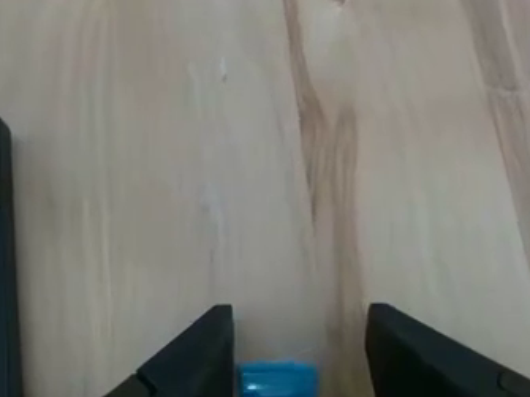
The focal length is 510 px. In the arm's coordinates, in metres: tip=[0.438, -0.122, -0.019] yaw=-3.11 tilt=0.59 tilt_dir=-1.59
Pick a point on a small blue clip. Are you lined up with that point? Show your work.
Small blue clip: at (277, 383)
Spot straight below the gripper: (293, 324)
Offset right in the image ≈ -0.004 m
Offset up in the image ≈ -0.013 m
Image right, in the arm's axes = (cos(yaw), sin(yaw)) = (cos(-3.11), sin(-3.11)) = (-1.000, -0.032)
Image up, in the arm's axes = (-sin(yaw), cos(yaw)) = (0.032, -1.000)
Move = offset right · image right + offset up · image up = -0.004 · (-1.000, -0.032) + (-0.013) · (0.032, -1.000) = (0.004, 0.013) m
Target = tip + move = (0.438, -0.122) + (0.004, 0.013) = (0.442, -0.109) m
Distance to move = √(0.004² + 0.013²) = 0.014 m
Lined up (within 0.02 m)? 0.014 < 0.02, so yes
